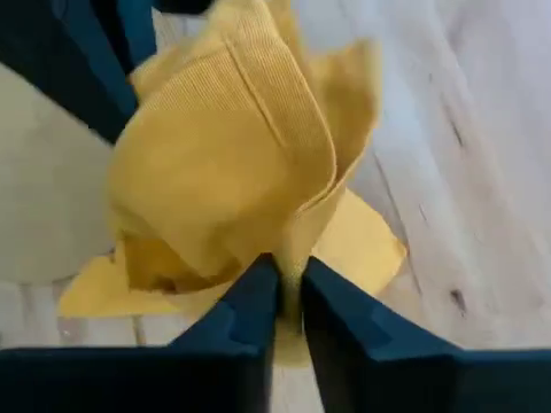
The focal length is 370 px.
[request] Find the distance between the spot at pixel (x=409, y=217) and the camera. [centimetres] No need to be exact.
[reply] Somewhere near 31 centimetres.
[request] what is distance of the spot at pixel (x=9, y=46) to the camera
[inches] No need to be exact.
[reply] About 4 inches from the camera.
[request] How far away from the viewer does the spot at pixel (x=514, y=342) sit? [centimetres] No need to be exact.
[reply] It's 29 centimetres away.
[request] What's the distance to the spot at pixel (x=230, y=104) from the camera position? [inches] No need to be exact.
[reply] Approximately 4 inches.
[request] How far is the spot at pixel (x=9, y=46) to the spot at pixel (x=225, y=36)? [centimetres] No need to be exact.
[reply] approx 6 centimetres
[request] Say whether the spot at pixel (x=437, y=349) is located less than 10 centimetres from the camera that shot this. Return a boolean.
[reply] True
